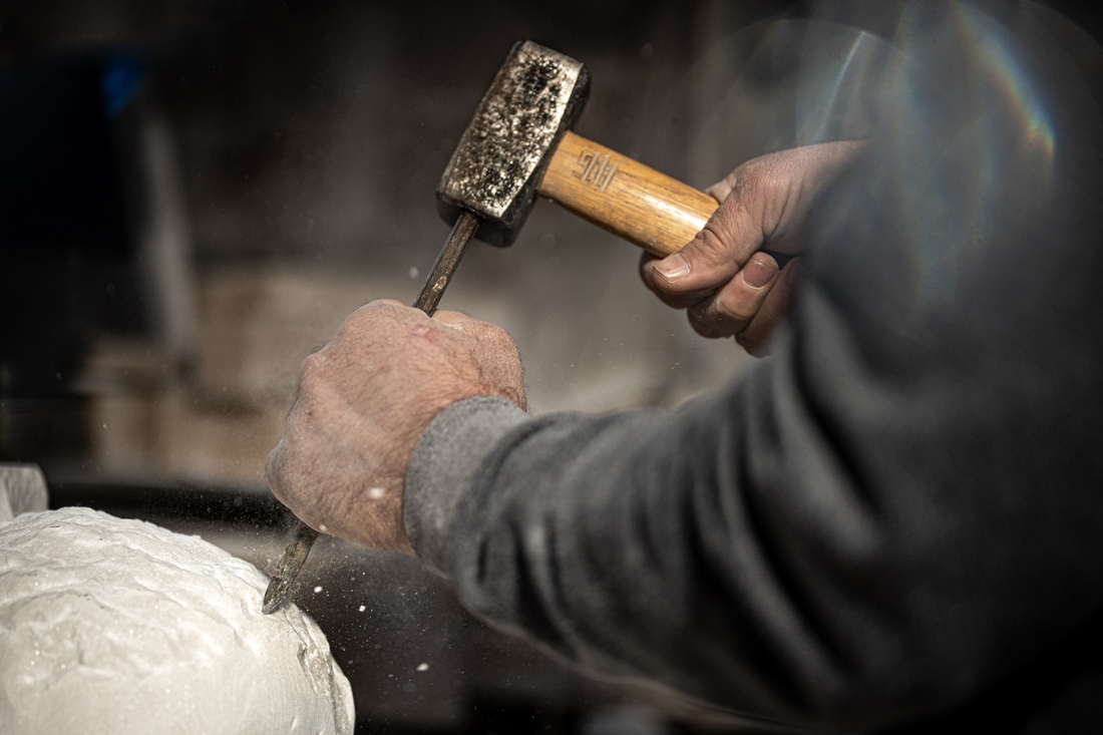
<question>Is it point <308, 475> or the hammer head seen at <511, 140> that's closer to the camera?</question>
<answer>Point <308, 475></answer>
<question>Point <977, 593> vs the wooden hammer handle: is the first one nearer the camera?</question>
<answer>Yes</answer>
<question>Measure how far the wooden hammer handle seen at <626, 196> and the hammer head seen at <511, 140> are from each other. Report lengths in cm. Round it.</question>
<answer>7 centimeters</answer>
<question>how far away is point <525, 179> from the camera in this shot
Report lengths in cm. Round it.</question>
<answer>49 centimeters</answer>
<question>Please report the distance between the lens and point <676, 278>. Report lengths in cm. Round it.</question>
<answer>50 centimeters</answer>
